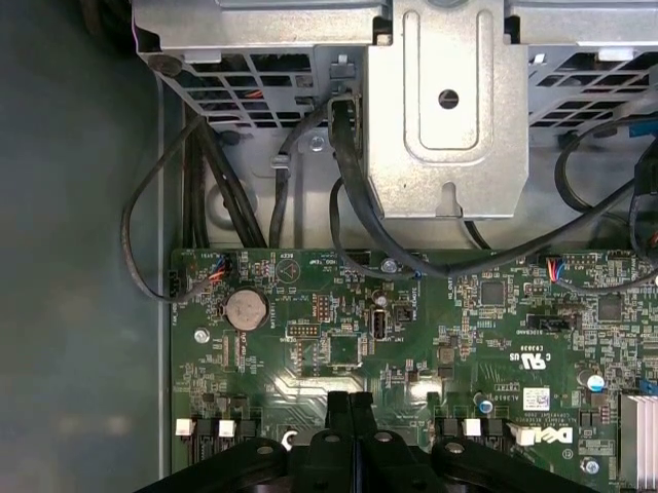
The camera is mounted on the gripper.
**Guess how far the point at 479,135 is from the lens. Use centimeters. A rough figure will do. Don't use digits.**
twelve centimetres

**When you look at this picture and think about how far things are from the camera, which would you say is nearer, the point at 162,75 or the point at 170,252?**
the point at 162,75

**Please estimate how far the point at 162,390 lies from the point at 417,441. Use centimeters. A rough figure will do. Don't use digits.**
thirteen centimetres

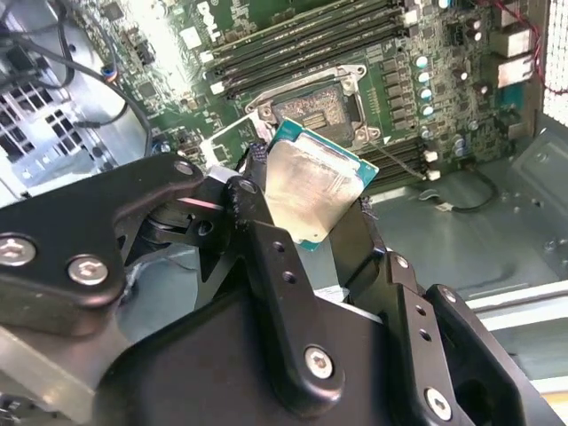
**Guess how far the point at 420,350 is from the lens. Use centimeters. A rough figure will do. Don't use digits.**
eight centimetres

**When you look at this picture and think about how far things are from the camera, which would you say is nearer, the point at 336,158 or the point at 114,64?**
the point at 336,158

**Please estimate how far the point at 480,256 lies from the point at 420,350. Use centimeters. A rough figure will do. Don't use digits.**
twenty centimetres

